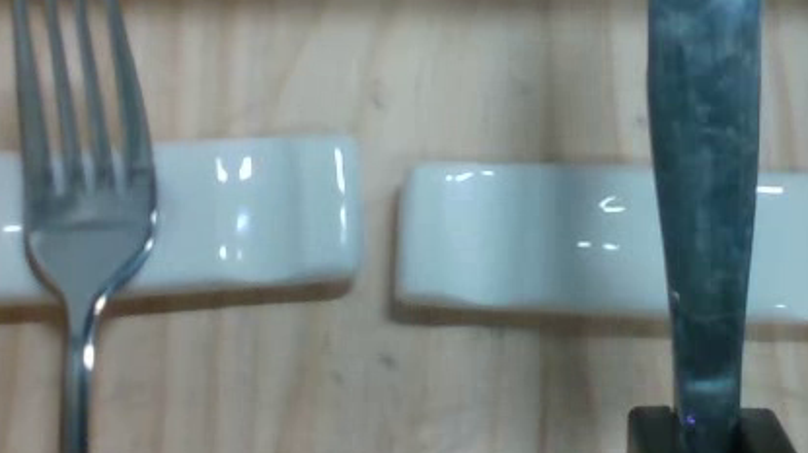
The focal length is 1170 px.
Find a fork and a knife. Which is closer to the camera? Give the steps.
Fork: at (90, 214), depth: about 24.6 cm
Knife: at (705, 14), depth: about 16.2 cm
Compare the depths: 16.2 < 24.6
Answer: knife
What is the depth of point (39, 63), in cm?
26.0
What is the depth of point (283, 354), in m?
0.253
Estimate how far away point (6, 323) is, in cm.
25.3
